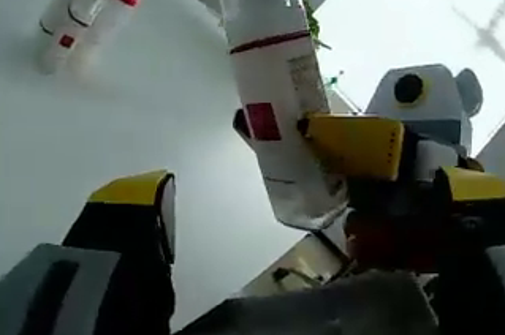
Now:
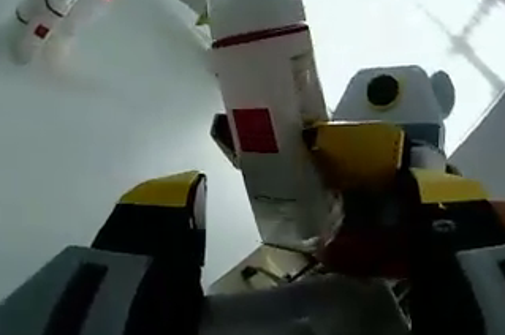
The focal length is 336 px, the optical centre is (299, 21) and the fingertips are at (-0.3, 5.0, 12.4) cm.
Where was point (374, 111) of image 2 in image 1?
[400, 108]
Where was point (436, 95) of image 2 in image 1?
[459, 92]
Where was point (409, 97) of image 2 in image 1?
[433, 94]
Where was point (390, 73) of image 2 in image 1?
[415, 72]
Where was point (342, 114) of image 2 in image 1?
[369, 112]
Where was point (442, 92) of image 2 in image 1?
[466, 89]
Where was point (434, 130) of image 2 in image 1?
[456, 126]
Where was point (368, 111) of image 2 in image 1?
[394, 109]
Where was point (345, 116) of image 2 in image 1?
[370, 113]
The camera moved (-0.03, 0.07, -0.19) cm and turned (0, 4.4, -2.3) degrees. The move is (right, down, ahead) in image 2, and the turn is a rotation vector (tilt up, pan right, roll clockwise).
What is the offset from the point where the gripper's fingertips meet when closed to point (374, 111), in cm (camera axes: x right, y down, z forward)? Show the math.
In image 1: (400, 108)
Lens distortion: small
Without the rotation = (400, 108) rotated by (0, -4.4, 2.3) degrees = (369, 110)
Parallax in x = 369 - 374 = -5 px, too small to triangulate
Estimated depth: about 20.6 cm
Right of the camera: about 4.8 cm
Down from the camera: about 5.8 cm
From the fingertips = (right, down, depth) - fingertips = (4.8, 5.8, 20.6) - (-0.3, 5.0, 12.4) = (5.1, 0.8, 8.2) cm
Between the fingers? no
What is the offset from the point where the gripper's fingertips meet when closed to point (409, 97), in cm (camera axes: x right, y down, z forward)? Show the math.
In image 1: (433, 94)
Lens distortion: too large to triangulate
Estimated depth: about 20.4 cm
Right of the camera: about 7.1 cm
Down from the camera: about 4.9 cm
From the fingertips = (right, down, depth) - fingertips = (7.1, 4.9, 20.4) - (-0.3, 5.0, 12.4) = (7.4, -0.1, 8.0) cm
Between the fingers? no
